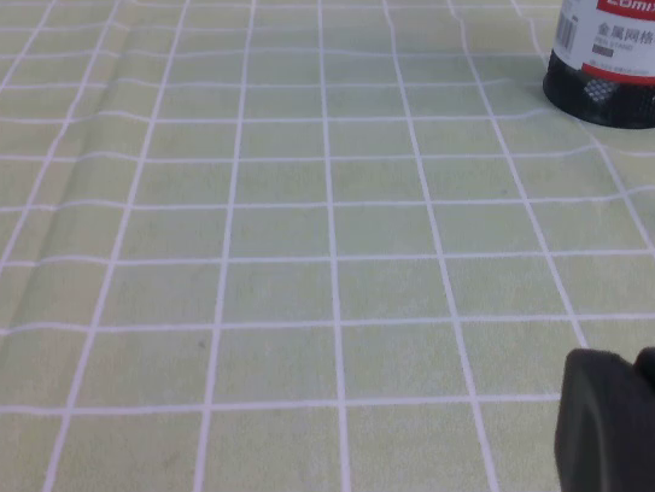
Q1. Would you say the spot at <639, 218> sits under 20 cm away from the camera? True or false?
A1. False

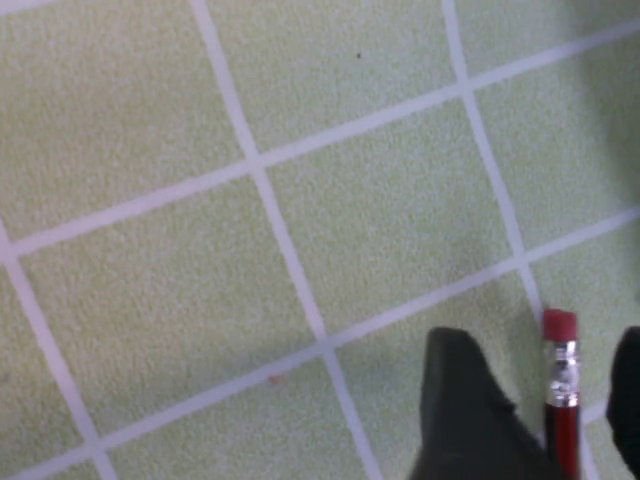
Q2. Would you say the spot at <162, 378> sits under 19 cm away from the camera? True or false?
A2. True

